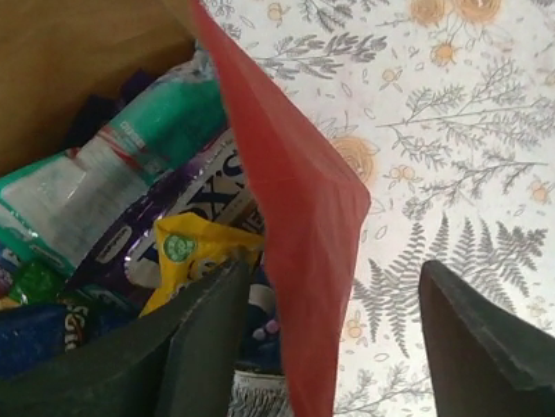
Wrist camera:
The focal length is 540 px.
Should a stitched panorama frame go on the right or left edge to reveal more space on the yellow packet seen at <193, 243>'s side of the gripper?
left
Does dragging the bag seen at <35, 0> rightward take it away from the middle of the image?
no
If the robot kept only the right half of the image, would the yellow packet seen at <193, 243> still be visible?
no
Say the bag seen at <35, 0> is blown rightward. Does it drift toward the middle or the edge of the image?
the middle
